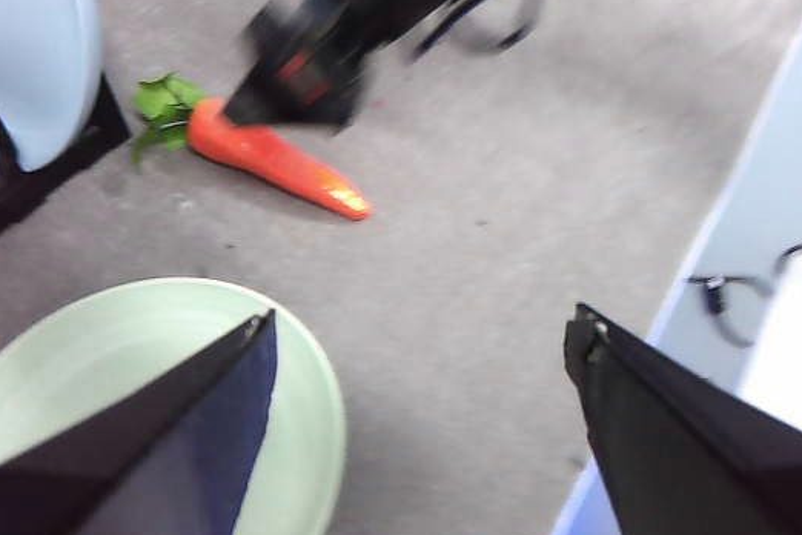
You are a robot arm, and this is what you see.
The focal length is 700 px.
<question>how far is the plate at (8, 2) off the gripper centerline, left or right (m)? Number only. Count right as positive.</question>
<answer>-0.262</answer>
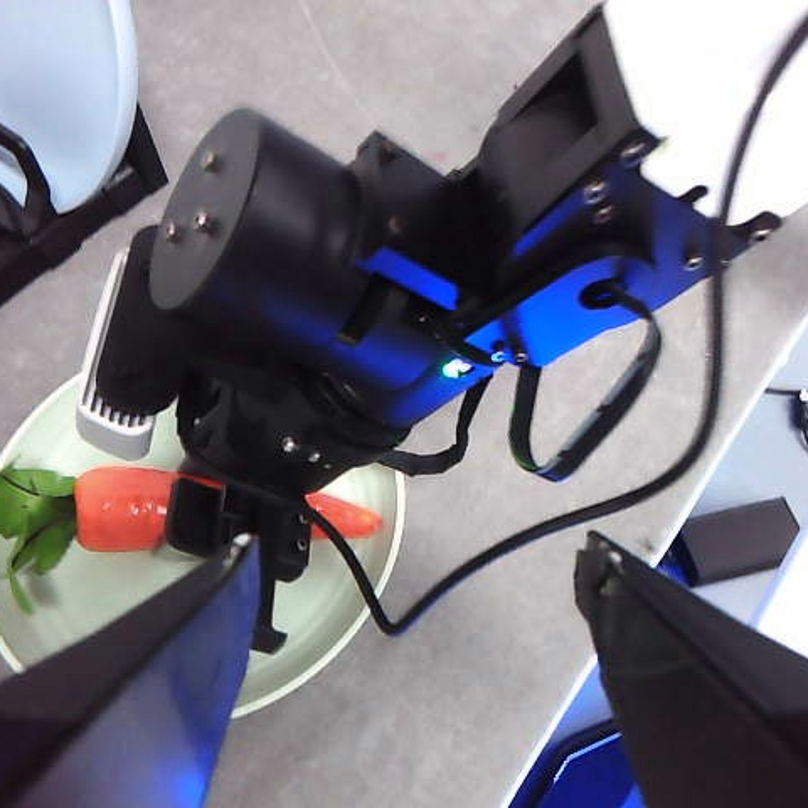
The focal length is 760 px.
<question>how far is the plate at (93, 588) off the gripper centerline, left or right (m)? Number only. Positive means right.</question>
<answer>-0.158</answer>
